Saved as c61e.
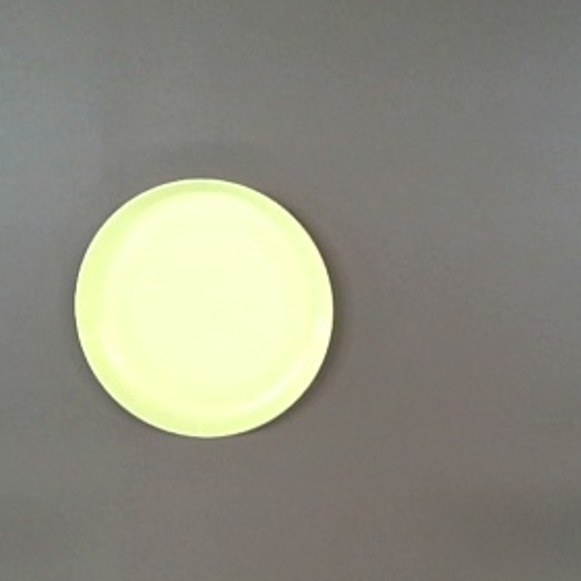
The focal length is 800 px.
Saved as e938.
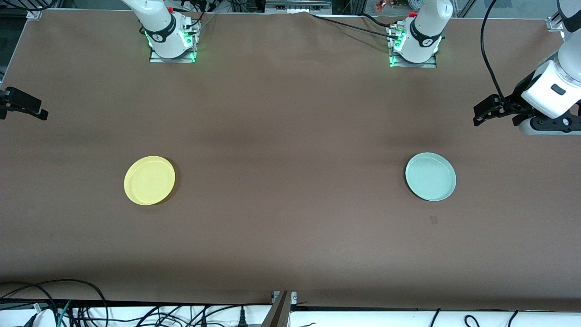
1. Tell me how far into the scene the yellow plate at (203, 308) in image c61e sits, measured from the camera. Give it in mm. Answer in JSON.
{"answer_mm": 587}
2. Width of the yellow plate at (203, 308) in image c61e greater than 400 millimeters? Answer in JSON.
{"answer": false}
